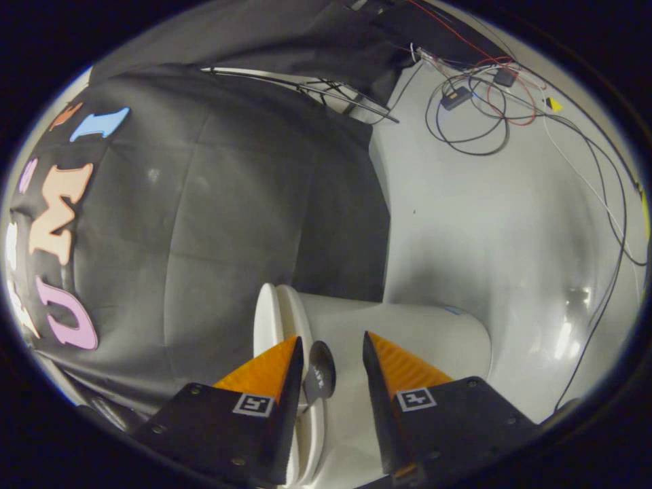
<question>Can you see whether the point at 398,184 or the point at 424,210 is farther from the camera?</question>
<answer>the point at 398,184</answer>
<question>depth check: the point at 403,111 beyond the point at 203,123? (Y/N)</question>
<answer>Y</answer>
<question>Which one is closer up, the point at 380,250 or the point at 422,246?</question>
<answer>the point at 422,246</answer>
